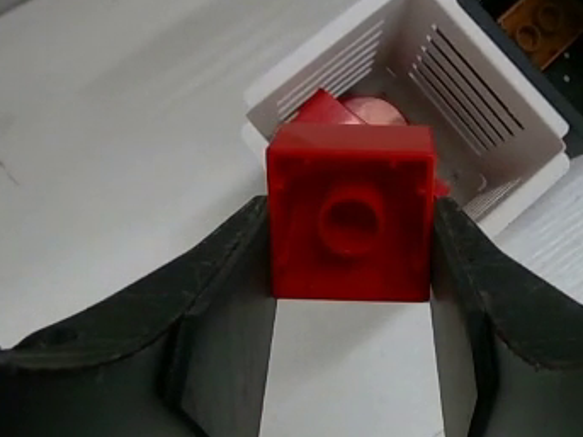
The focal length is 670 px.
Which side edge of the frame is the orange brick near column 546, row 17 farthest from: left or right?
Left.
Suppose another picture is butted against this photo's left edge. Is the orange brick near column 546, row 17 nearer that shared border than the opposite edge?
No.
